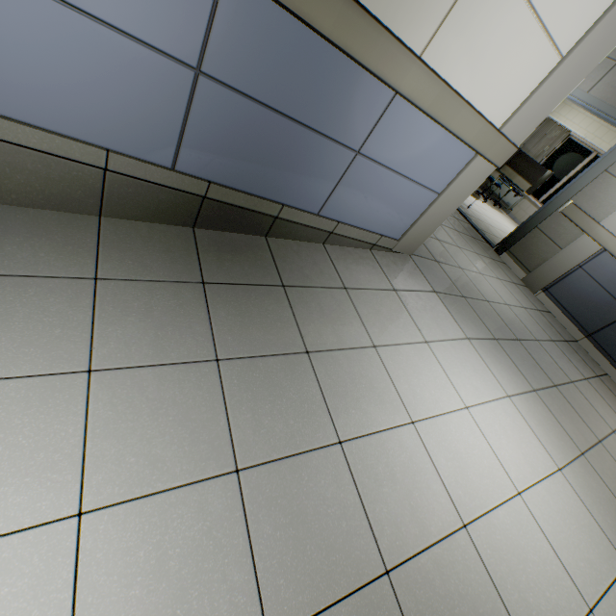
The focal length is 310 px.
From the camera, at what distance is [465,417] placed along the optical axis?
193 centimetres

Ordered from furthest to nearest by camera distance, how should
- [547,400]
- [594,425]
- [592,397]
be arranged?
[592,397], [594,425], [547,400]

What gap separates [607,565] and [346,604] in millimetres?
1620

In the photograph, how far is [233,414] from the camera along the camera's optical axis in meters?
1.36

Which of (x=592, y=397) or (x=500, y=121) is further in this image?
(x=592, y=397)

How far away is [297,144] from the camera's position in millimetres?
1805

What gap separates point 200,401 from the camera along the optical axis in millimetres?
1332

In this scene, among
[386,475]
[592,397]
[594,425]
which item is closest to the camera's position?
[386,475]

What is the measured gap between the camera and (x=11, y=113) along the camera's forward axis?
130cm

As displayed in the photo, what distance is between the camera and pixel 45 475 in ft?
3.25

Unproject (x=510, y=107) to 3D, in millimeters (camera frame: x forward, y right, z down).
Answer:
(2064, 1358, -1345)

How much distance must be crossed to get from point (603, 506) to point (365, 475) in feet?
5.86

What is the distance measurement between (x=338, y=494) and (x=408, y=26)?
7.27ft

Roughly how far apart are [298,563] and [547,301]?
5.07 metres

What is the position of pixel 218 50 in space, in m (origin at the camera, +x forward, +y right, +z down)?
(1.35, -0.39, -1.13)

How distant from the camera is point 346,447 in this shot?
1.47m

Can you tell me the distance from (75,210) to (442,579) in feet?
8.20

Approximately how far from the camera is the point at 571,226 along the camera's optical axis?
14.5 ft

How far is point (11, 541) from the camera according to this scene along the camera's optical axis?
876 mm

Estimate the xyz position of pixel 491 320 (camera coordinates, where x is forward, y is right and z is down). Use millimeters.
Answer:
(3039, 1809, 128)

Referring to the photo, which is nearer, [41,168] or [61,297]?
[61,297]

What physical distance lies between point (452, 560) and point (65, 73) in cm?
262

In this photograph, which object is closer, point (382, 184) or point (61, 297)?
point (61, 297)
